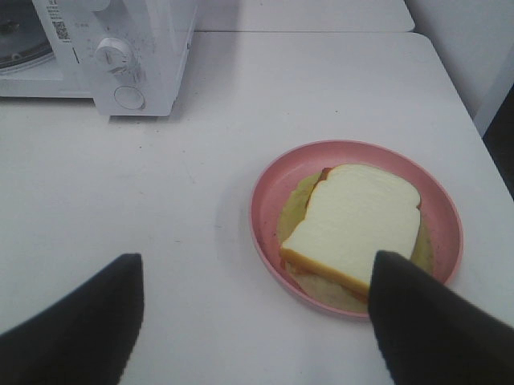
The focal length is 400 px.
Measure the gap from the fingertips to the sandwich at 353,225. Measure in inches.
10.3

